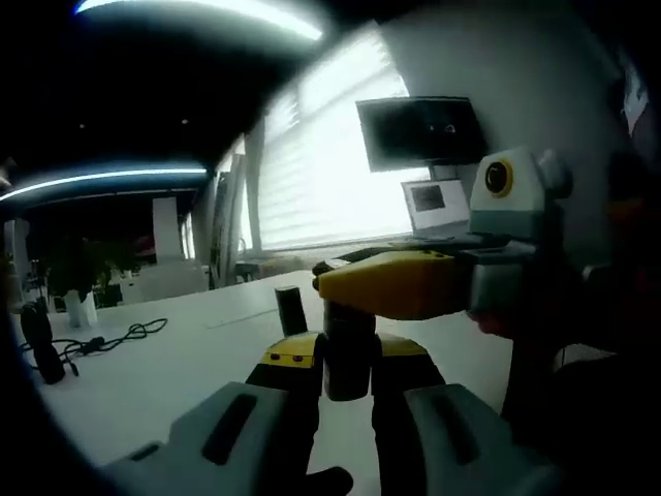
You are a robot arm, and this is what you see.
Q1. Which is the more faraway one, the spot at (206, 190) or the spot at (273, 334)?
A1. I'd go with the spot at (206, 190).

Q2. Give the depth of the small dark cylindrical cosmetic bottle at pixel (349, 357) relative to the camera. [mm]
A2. 99 millimeters from the camera.

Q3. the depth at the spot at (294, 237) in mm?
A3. It's 1956 millimeters away.

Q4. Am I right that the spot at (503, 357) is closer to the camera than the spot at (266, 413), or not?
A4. No.

